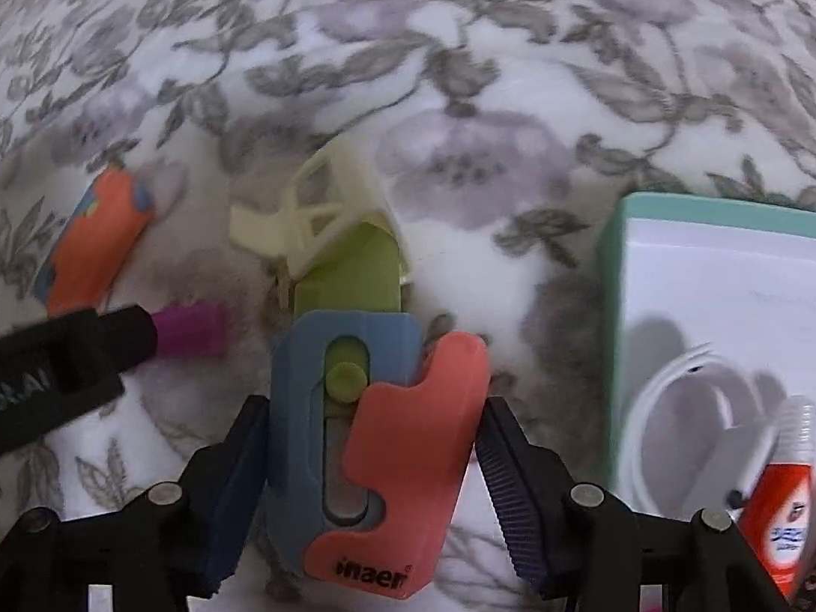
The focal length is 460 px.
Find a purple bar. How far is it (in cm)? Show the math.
Position in the image: (193, 326)
Opposite edges: (190, 303), (194, 357)
Apparent span = √((194 − 190)² + (357 − 303)²) = 54 px
Physical span ≈ 2.0 cm
Distance from the camera = focal length × physical span / apparent span = 460 × 2.0 / 54 = 17.0 cm
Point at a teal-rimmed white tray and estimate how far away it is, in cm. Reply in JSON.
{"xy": [617, 318], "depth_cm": 11.6}
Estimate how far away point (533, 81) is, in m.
0.176
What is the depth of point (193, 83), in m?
0.218
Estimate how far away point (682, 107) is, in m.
0.159
